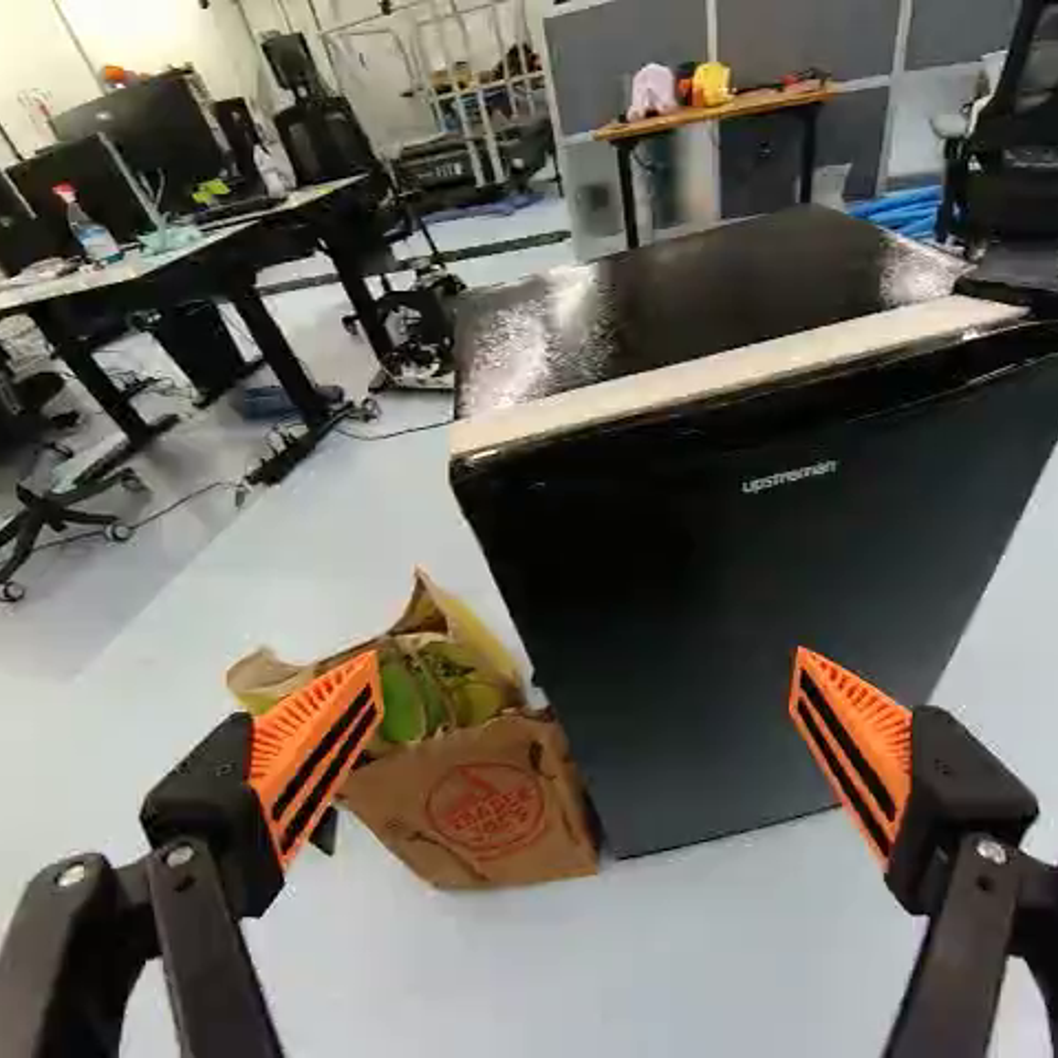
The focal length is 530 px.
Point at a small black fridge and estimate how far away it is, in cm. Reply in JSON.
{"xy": [759, 439], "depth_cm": 35.7}
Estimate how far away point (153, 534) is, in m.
1.90
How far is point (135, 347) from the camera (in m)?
3.94
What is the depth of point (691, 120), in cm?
217.7
